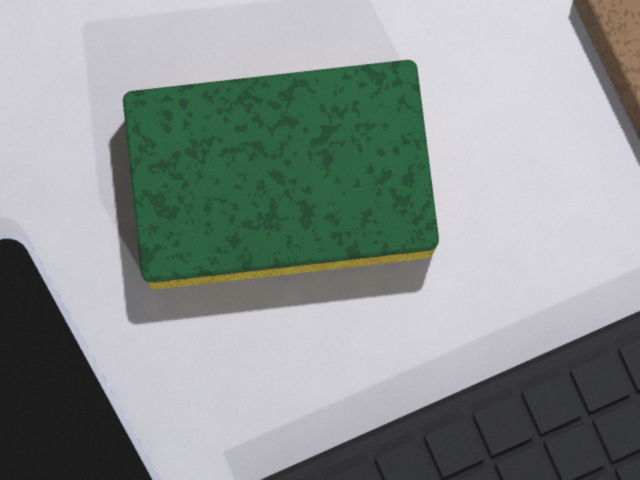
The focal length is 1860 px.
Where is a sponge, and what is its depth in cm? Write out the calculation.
Location: (280, 174)
Endpoints: (132, 191), (428, 157)
Span in the image = sqrt((428 - 132)^2 + (191 - 157)^2) = 298 px
Real span ≈ 10.5 cm
Distance = focal length * real span / span in the image = 1860 * 10.5 / 298 = 65.5 cm
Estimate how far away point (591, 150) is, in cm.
68.7
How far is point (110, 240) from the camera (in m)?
0.682
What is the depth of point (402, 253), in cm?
65.6
